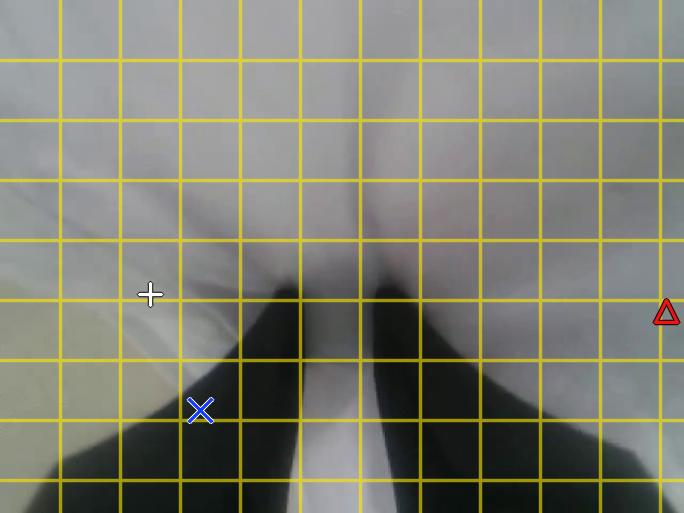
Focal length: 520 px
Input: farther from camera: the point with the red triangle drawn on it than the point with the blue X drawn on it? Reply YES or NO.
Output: YES.
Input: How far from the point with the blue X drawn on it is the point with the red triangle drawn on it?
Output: 10.9 cm.
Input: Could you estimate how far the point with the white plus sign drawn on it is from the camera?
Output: 14.0 cm.
